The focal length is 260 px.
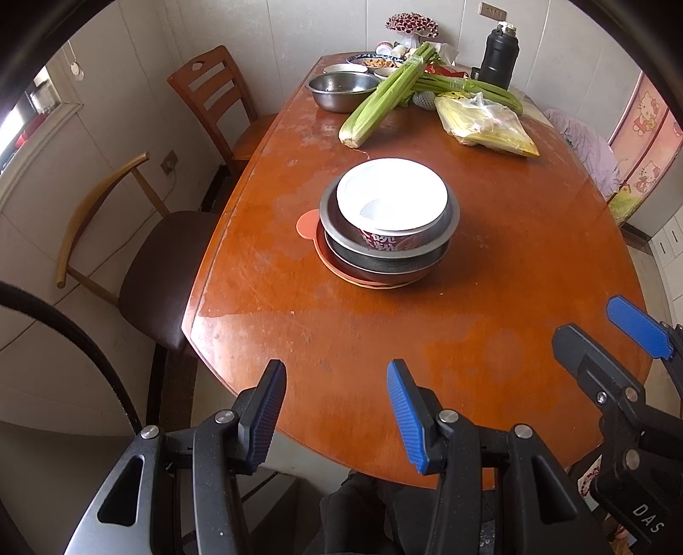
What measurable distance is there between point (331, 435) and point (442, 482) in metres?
0.203

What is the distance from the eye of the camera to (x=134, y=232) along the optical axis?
2.403 ft

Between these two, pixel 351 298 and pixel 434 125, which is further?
pixel 434 125

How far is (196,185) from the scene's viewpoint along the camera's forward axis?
1130 mm

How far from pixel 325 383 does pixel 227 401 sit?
82.9 cm

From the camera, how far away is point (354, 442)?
228 millimetres

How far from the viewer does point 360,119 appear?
366mm

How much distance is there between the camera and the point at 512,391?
0.771 feet

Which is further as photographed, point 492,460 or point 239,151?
point 239,151

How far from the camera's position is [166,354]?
3.169ft

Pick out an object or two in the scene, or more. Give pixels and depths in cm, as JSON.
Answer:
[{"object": "table", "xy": [491, 299], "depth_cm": 28.0}]

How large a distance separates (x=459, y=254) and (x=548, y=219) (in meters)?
0.229

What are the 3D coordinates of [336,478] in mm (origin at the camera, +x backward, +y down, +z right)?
(-779, 644, -9)

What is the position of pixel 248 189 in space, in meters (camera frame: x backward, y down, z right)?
(-0.371, -0.172, -0.143)

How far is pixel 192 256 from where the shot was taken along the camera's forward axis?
0.691 metres

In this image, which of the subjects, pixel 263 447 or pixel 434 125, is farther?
pixel 434 125

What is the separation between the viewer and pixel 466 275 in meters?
0.294

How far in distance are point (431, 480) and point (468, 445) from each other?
0.208 metres
